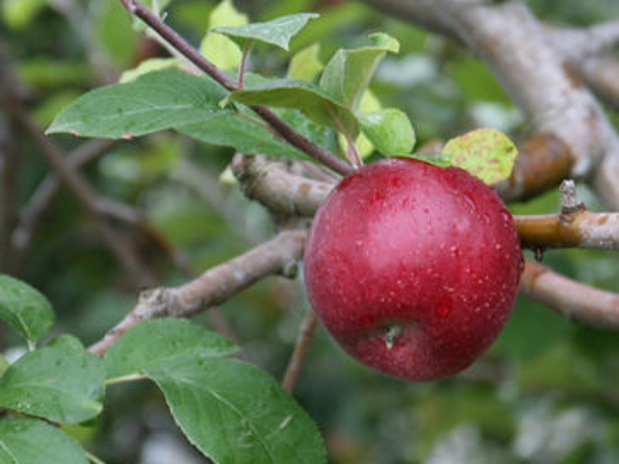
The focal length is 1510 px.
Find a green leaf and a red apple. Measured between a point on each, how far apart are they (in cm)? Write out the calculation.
Green leaf: pixel (142, 106), depth ≈ 50.6 cm
Red apple: pixel (413, 268), depth ≈ 50.3 cm
Gap in the image plane ≈ 10.6 cm
Depth gap = 50.6 - 50.3 = 0.3 cm
Distance = √(gap in the image plane² + depth gap²) = √(10.6² + 0.3²) = 10.6 cm
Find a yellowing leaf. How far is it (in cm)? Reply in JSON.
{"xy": [483, 154], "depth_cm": 54.4}
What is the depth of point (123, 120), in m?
0.501
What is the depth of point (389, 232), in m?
0.504
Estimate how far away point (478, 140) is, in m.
0.543
